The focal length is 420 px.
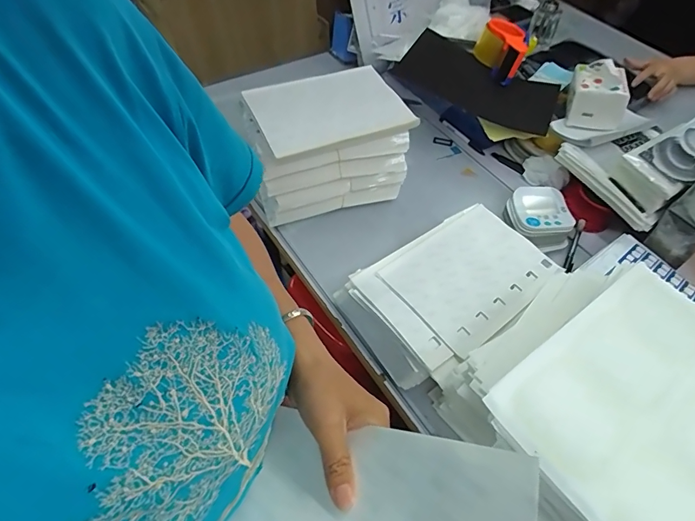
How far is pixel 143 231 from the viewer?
226 millimetres

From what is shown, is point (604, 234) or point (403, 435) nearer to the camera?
point (403, 435)

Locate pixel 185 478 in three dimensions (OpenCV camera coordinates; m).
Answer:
(-0.086, 0.118, 0.235)

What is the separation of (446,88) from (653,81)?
0.424 m

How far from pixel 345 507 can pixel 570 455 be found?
0.194 m

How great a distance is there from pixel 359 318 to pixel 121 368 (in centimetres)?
39.1

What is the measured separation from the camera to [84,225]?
0.670ft

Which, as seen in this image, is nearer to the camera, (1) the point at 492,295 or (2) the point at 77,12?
(2) the point at 77,12

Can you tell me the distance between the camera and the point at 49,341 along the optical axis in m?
0.194

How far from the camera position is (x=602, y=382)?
14.72 inches

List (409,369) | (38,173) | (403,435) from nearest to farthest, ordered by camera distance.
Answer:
(38,173)
(403,435)
(409,369)

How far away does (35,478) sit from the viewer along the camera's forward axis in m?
0.186

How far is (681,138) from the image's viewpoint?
1.779ft

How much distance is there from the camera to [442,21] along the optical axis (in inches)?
33.95

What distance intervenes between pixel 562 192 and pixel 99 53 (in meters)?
0.685

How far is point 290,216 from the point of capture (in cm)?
68.2

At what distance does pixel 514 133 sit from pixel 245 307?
23.36 inches

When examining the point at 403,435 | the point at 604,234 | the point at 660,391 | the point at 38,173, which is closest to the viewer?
the point at 38,173

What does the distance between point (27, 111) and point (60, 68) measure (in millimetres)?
26

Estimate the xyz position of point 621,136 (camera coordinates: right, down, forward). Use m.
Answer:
(0.454, -0.206, 0.658)

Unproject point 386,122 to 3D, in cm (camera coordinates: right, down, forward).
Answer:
(6.0, -20.2, 61.2)

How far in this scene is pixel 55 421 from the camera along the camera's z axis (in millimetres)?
193

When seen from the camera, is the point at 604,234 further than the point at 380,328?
Yes
